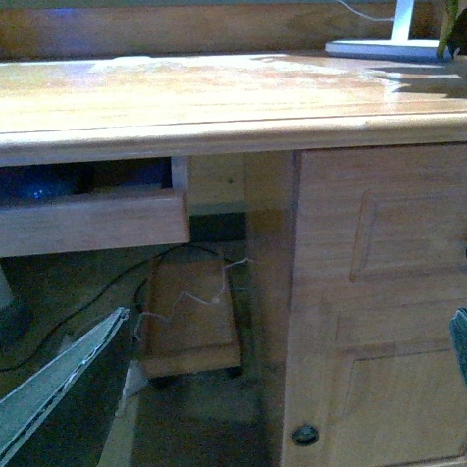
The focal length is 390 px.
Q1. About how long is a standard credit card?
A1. A standard credit card is about 8.6 centimetres long.

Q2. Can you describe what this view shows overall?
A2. A wooden desk is seen from the front, with its shiny top catching the light and a panelled cabinet on the right. On the left an open drawer hangs under the top, and in the shadows below are cables and a low wooden piece on the floor. Dark gripper fingers show at the lower left and right edges.

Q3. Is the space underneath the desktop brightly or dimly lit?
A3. Dimly lit.

Q4. how far is the dim tray @ (61, 225) away from the gripper tips
Give it in metres.
A4. 0.297 meters

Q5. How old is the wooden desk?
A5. Can't tell from the photo.

